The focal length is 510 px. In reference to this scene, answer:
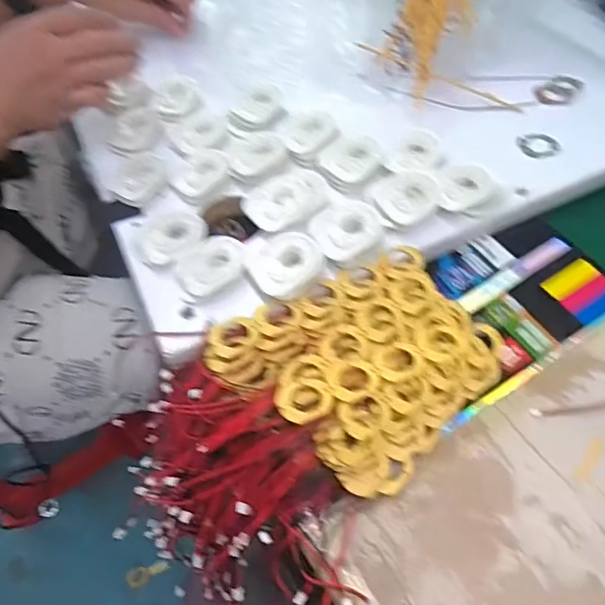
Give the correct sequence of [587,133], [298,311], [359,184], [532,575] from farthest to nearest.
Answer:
[587,133] → [359,184] → [298,311] → [532,575]

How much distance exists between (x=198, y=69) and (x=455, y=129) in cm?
29.0

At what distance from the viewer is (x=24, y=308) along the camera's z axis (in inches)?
24.48

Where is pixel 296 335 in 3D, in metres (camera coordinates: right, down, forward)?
(-0.005, 0.026, 0.403)

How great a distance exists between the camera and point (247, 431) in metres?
0.365

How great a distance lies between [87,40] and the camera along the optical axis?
0.466 m

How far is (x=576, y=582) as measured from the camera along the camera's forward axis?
0.334 m

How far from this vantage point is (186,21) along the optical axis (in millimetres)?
617

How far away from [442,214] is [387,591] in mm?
302

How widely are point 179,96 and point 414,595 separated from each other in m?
0.513

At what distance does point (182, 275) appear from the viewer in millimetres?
431

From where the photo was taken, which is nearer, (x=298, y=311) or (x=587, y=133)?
(x=298, y=311)

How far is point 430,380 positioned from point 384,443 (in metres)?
0.058

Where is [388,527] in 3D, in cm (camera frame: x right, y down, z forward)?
(5.9, 15.5, 35.4)

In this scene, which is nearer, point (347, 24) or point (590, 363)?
point (590, 363)

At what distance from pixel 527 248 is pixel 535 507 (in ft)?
0.764

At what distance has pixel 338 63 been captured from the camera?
0.559 m

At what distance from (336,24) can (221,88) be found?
0.473 feet

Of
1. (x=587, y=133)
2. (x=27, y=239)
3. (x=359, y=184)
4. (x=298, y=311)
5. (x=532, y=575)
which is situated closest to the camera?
(x=532, y=575)

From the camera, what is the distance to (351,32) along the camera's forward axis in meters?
0.558

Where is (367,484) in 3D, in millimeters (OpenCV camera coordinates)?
(46, 128, 362)

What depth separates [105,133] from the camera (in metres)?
0.527
